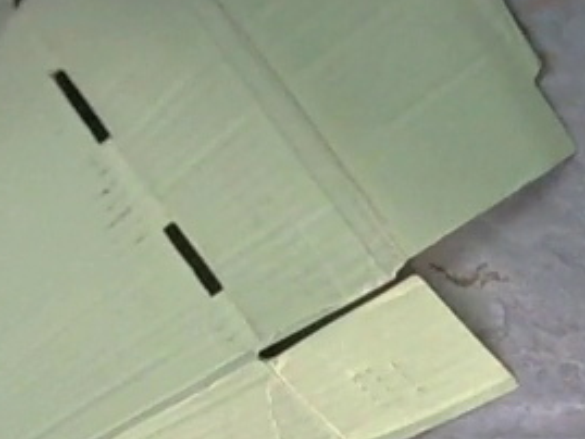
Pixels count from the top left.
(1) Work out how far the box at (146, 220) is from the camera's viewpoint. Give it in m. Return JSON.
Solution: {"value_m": 0.202}
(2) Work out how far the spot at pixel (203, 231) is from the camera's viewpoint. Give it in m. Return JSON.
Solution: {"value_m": 0.196}
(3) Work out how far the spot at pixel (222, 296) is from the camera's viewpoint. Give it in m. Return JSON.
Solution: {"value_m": 0.200}
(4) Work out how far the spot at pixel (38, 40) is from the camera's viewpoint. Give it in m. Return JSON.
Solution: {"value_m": 0.198}
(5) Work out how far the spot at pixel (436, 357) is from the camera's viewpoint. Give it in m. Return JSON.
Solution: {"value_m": 0.190}
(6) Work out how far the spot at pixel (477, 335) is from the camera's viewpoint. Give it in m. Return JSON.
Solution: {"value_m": 0.190}
